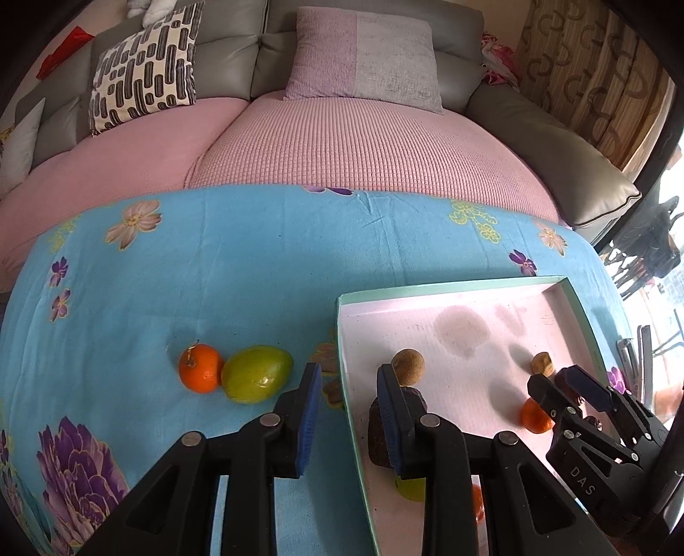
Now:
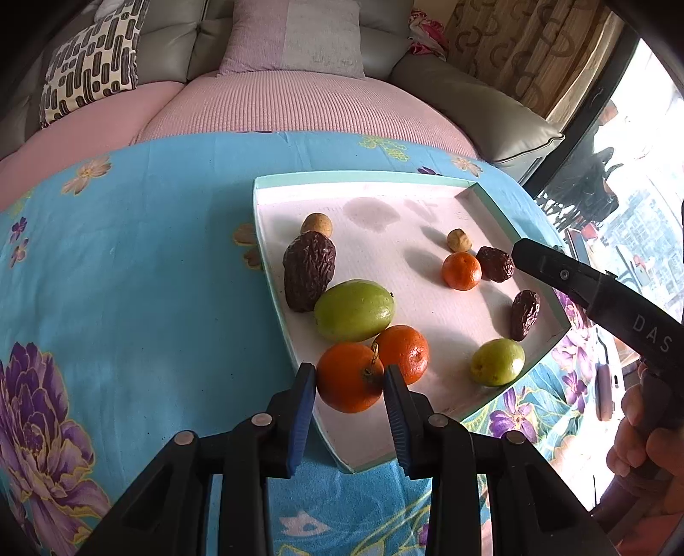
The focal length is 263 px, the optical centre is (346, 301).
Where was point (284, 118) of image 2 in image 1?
[363, 168]
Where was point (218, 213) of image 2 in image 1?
[291, 322]
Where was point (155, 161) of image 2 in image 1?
[213, 223]
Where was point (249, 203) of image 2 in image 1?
[330, 315]
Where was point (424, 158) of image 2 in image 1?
[514, 235]
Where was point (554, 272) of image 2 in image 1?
moved
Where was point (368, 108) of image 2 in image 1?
[453, 158]
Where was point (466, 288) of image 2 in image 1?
[541, 431]
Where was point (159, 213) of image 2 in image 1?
[219, 307]
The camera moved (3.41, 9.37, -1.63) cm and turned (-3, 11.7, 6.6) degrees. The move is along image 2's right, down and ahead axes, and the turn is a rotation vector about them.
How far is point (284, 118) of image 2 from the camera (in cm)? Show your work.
Match in image 1: (363, 168)
Lens distortion: too large to triangulate
Estimated depth ≈ 34.7 cm
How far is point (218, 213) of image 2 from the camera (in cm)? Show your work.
Match in image 1: (291, 322)
Lens distortion: too large to triangulate
Estimated depth ≈ 21.0 cm
